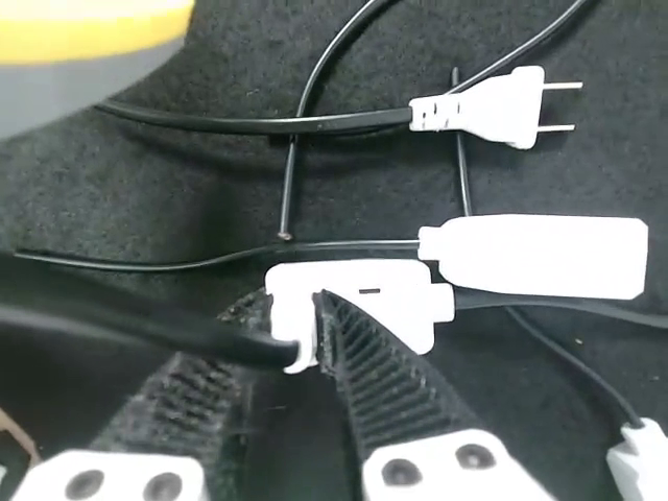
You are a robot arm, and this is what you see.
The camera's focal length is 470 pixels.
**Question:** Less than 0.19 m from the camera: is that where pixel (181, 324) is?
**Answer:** Yes

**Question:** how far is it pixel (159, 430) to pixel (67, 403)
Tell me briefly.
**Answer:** Roughly 0.101 m in a straight line.

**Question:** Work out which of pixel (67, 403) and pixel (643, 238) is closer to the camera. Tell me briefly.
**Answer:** Pixel (643, 238), by the look of it.

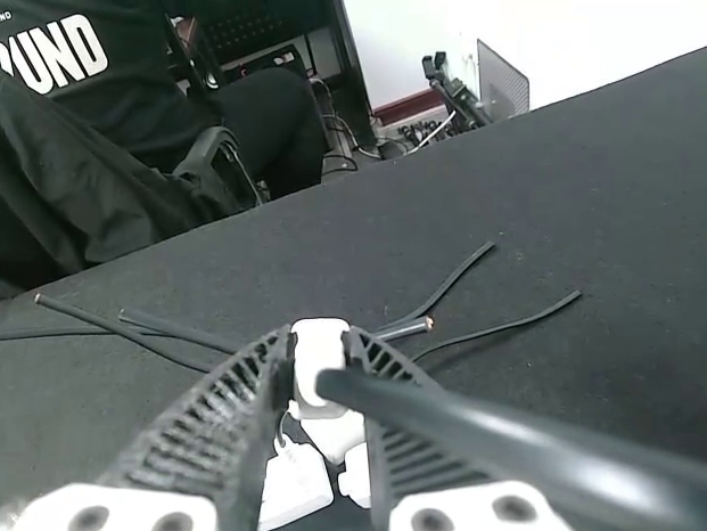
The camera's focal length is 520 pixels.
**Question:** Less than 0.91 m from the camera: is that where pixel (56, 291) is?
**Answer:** Yes

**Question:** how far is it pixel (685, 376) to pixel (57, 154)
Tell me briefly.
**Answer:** Roughly 0.556 m in a straight line.

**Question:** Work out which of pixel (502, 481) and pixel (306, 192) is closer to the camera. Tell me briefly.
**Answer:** Pixel (502, 481), by the look of it.

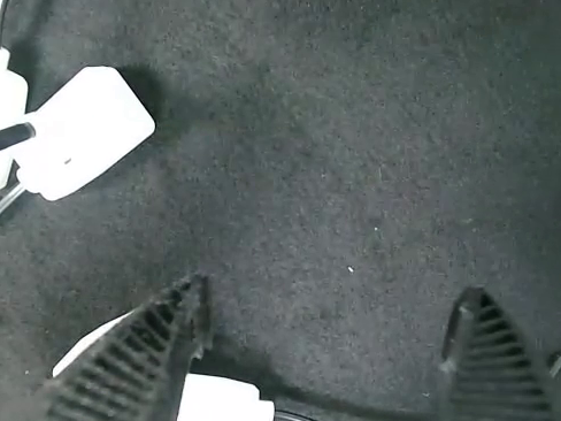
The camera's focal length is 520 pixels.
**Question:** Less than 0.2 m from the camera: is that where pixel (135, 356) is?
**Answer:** Yes

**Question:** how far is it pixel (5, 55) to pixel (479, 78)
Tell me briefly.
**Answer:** Roughly 0.167 m in a straight line.

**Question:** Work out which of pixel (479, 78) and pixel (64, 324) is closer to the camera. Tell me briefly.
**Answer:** Pixel (479, 78), by the look of it.

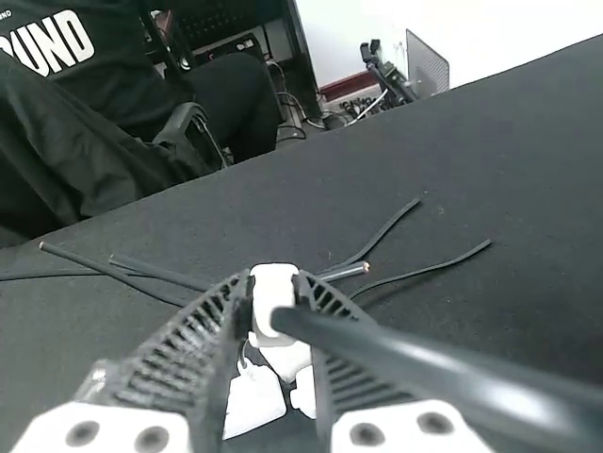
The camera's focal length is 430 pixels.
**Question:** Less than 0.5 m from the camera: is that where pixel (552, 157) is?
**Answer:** Yes

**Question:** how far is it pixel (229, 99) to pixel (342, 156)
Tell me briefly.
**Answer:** Roughly 0.642 m in a straight line.

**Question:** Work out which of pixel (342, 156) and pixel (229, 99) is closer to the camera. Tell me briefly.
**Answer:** Pixel (342, 156), by the look of it.

